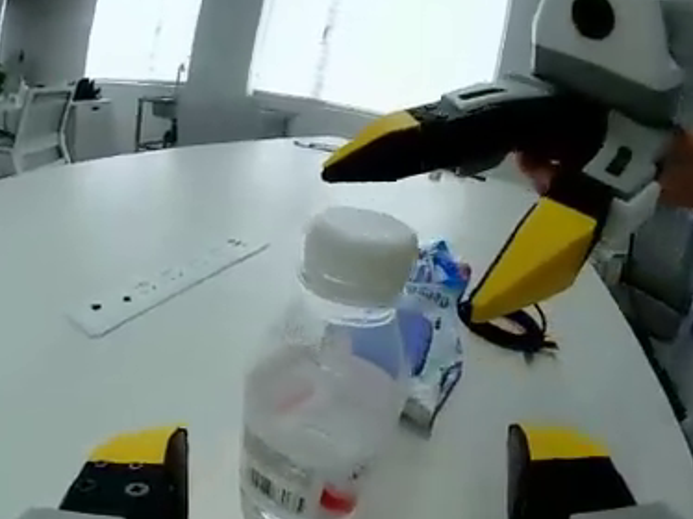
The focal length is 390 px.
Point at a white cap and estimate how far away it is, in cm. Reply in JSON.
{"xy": [360, 253], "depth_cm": 10.2}
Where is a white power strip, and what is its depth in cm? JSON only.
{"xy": [100, 314], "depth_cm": 30.5}
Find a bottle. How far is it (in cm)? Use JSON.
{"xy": [327, 382], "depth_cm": 11.0}
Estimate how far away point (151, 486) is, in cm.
7.1
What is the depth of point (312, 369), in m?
0.110
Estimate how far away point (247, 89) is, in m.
2.717
